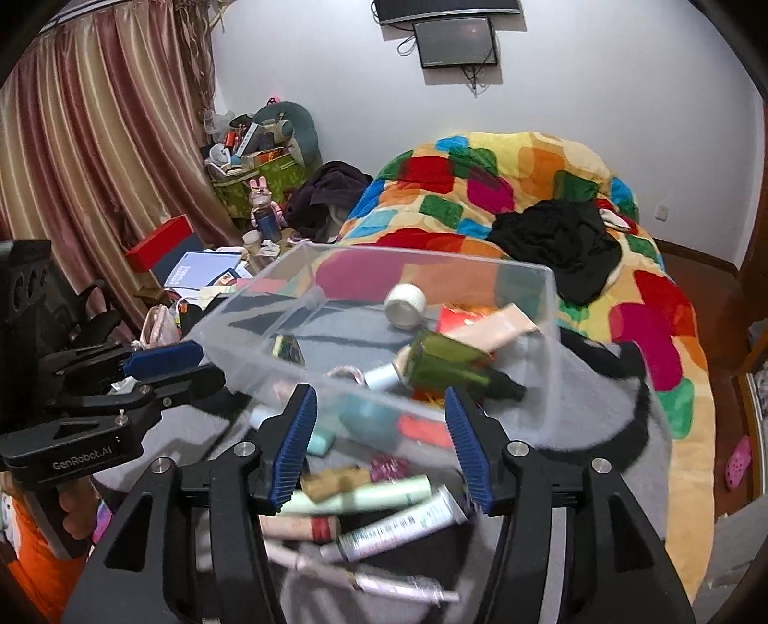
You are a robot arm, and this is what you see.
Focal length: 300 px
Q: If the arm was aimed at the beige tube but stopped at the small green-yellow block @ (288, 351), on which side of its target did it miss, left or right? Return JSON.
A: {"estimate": "left"}
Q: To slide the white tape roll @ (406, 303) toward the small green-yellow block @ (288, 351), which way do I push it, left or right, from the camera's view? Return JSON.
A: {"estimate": "left"}
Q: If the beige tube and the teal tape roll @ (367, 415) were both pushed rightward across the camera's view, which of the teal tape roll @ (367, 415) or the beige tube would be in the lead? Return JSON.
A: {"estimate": "the beige tube"}
